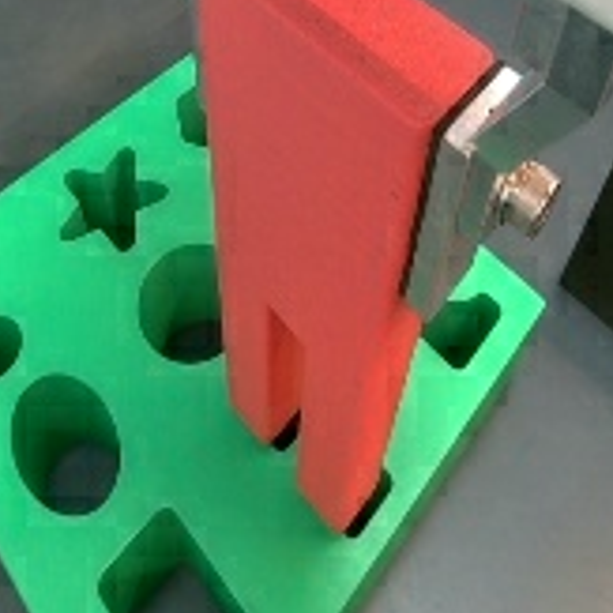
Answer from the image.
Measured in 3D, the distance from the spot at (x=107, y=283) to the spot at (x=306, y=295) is 5.9 in.
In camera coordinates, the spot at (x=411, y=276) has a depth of 5.2 in.
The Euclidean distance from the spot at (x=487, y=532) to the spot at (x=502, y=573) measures 0.6 in.
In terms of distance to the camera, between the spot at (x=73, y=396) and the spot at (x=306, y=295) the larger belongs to the spot at (x=73, y=396).
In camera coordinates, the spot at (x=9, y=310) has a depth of 10.5 in.
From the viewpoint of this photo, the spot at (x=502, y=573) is 10.8 in away.
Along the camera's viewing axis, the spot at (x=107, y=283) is 10.9 in out.
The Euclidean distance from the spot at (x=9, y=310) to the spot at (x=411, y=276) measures 8.3 in.
